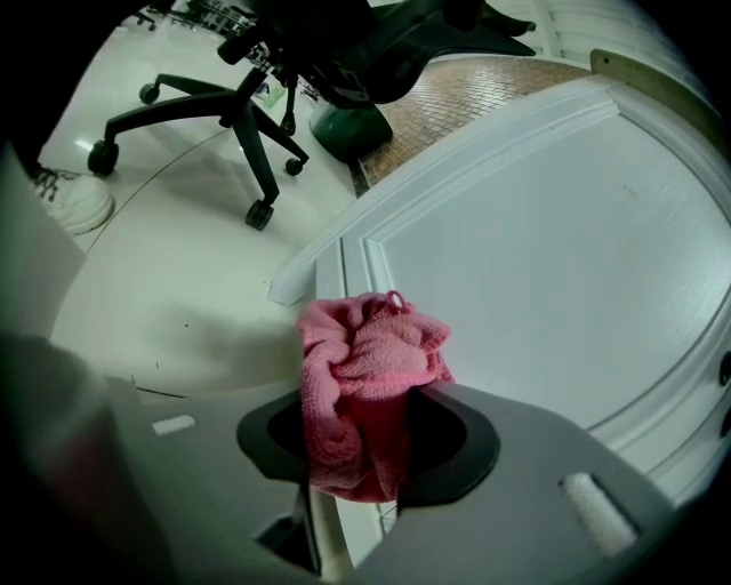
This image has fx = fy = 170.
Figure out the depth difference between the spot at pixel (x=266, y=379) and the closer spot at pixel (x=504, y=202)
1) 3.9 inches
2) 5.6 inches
2

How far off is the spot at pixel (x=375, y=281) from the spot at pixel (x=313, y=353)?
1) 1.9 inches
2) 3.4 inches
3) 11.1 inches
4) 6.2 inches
2

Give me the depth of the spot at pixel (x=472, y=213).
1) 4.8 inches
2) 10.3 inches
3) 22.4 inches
1

